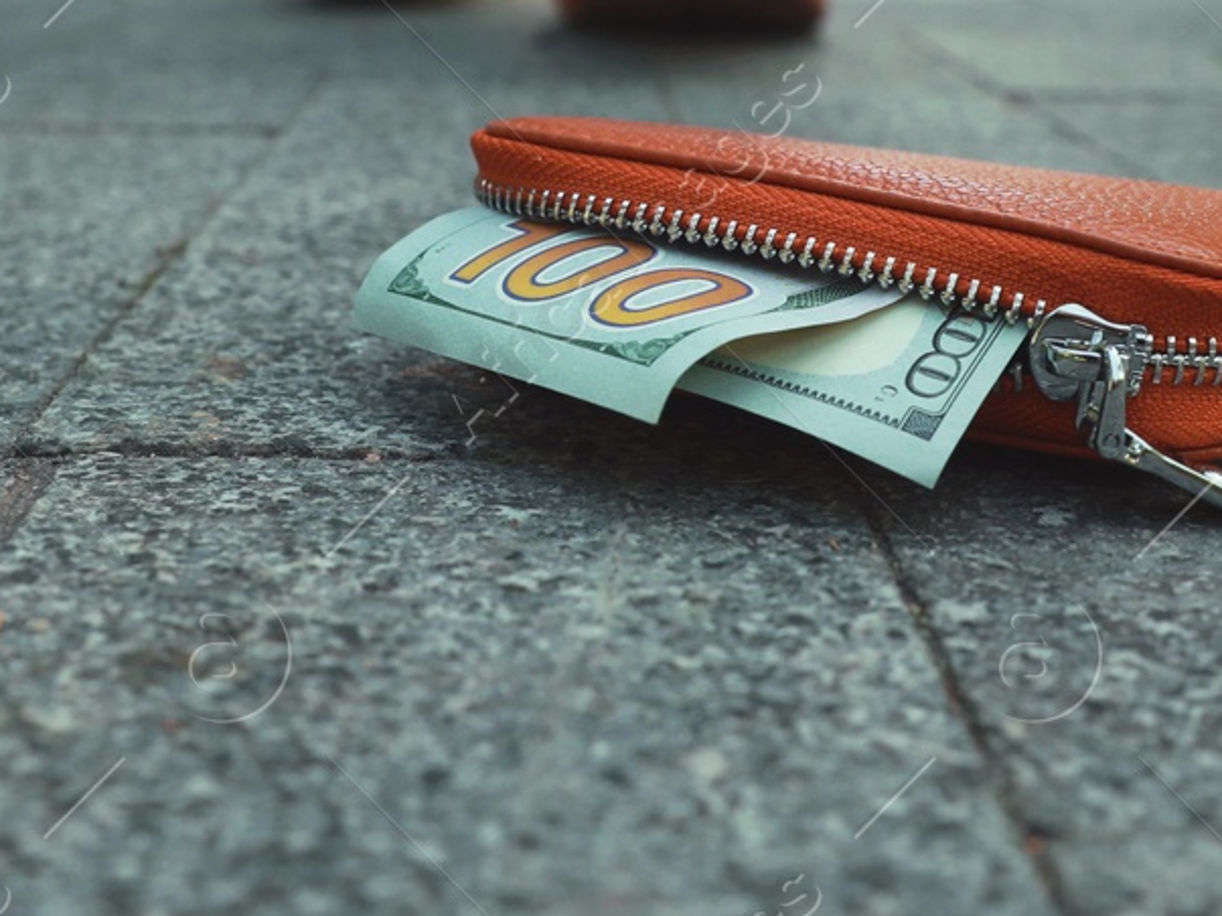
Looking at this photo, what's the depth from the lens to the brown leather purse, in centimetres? Around 25.5 cm.
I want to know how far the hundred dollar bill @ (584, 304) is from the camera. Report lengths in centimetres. Around 26.8 cm.
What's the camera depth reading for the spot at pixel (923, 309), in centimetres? Around 25.8 cm.
